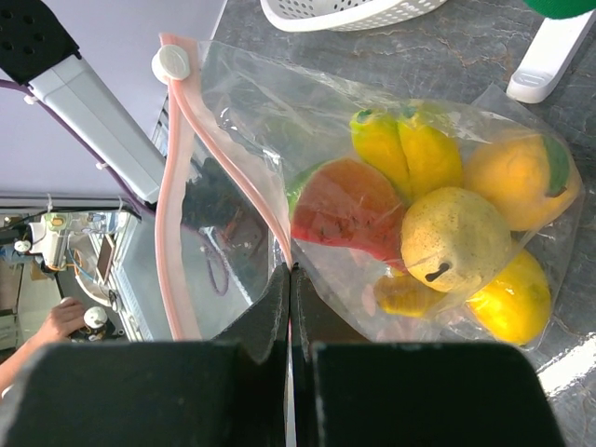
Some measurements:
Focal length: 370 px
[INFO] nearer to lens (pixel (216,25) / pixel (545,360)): Pixel (545,360).
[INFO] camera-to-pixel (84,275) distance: 123.9 cm.
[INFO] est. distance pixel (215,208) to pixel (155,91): 30.4 cm.
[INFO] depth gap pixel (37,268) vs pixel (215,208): 311.3 cm.
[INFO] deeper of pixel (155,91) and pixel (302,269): Pixel (155,91).
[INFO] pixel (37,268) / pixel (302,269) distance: 450.5 cm.
